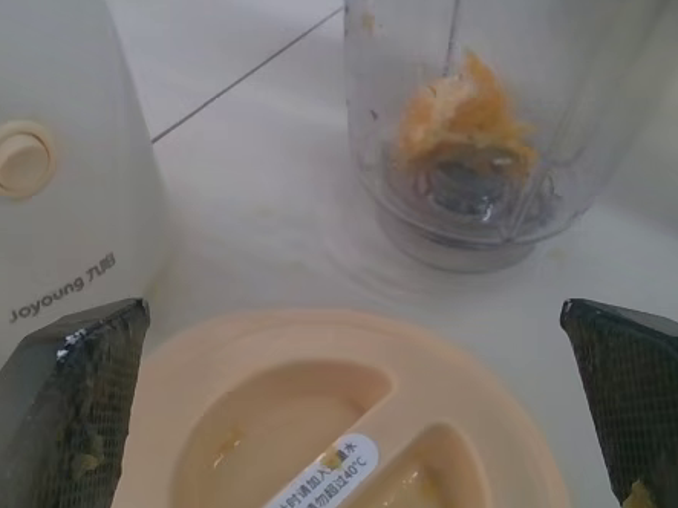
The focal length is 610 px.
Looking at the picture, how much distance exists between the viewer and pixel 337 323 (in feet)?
0.65

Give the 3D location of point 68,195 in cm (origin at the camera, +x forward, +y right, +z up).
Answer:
(17.2, -8.0, 1.7)

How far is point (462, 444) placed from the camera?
6.57 inches

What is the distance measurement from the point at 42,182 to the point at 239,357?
0.08 metres

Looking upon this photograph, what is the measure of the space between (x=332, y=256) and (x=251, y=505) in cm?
12.1

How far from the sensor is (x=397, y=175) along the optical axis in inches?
9.05

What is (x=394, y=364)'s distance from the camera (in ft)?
0.60

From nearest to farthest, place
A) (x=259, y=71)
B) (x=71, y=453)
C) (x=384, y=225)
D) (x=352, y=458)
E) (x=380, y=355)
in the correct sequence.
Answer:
(x=71, y=453), (x=352, y=458), (x=380, y=355), (x=384, y=225), (x=259, y=71)

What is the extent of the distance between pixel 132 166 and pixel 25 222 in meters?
0.04

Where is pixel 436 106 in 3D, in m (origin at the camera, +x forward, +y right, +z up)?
(0.201, 0.032, 0.049)

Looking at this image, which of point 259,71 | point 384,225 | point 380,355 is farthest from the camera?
point 259,71

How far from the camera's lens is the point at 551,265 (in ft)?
0.85

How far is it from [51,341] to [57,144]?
0.364 ft

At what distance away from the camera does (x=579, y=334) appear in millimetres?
97

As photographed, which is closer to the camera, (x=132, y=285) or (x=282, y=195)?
(x=132, y=285)

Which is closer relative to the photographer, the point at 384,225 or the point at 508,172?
the point at 508,172

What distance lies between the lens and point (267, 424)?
0.18 m

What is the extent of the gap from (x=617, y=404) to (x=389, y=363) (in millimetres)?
102

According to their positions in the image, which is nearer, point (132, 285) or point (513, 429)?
point (513, 429)

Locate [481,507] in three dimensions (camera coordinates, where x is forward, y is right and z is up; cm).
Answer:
(15.5, 3.7, -6.6)

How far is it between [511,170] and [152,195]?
0.414 ft

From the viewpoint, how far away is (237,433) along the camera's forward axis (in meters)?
0.17

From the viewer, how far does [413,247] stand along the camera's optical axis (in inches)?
10.27
